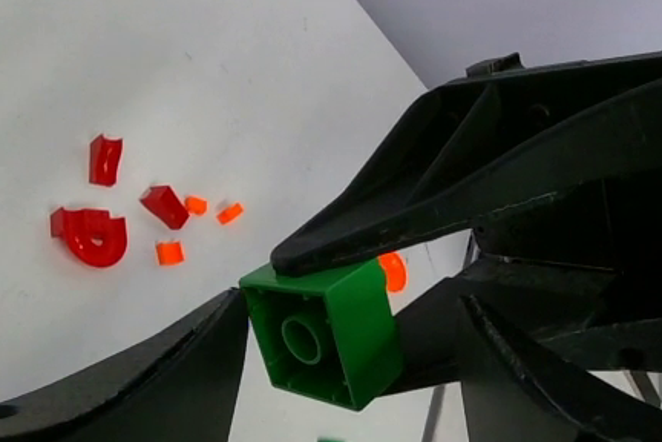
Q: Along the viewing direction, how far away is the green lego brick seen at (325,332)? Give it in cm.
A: It's 14.2 cm away.
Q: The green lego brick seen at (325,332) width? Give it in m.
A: Just about 0.035 m.
